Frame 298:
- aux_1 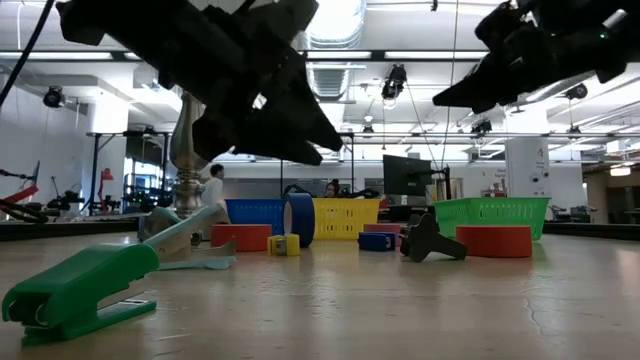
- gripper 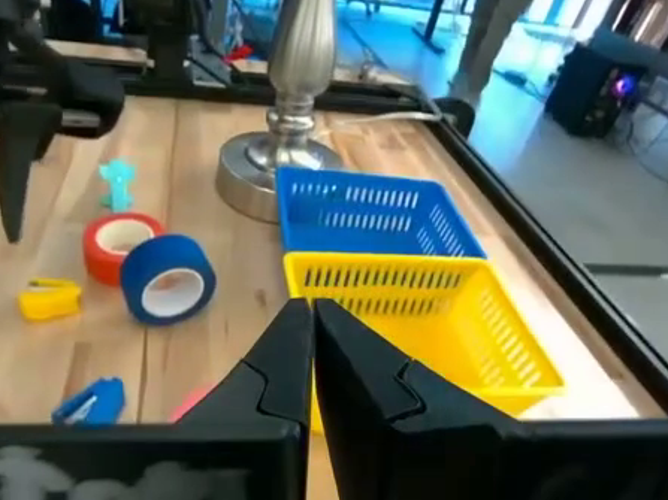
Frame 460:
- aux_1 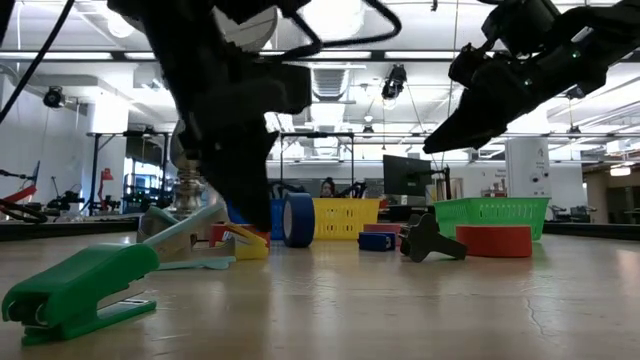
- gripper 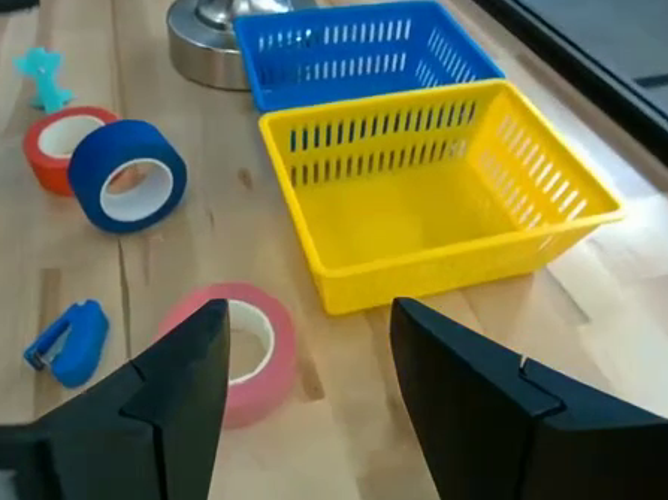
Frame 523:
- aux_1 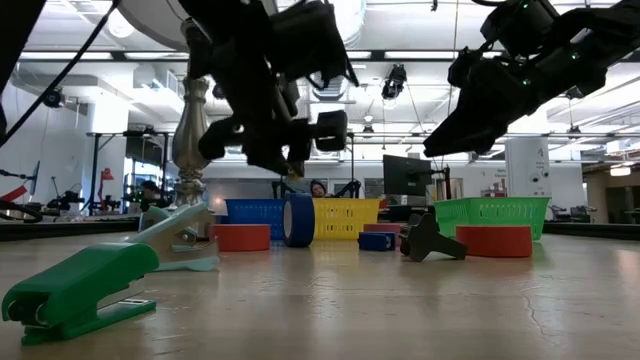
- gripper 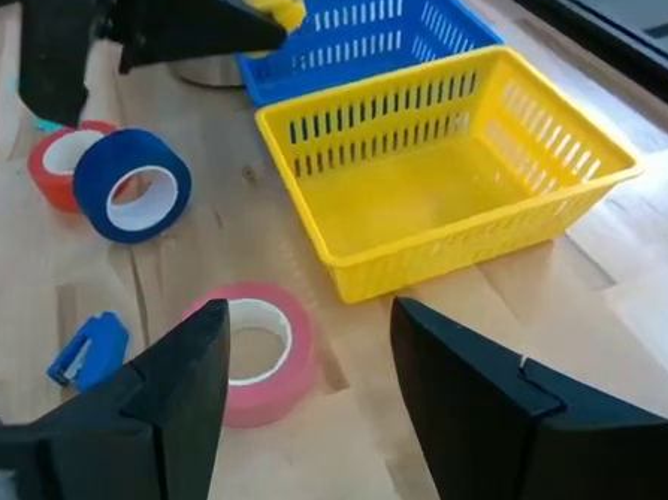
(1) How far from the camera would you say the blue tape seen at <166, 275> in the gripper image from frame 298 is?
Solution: 12.4 inches
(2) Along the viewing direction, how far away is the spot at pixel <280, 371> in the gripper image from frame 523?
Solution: 8.0 inches
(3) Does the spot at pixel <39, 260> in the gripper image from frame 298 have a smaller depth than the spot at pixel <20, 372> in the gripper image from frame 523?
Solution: nope
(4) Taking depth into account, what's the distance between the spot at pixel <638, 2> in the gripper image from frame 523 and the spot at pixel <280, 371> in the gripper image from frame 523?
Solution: 103.2 inches
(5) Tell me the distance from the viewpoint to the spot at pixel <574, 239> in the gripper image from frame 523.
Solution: 10.9 inches
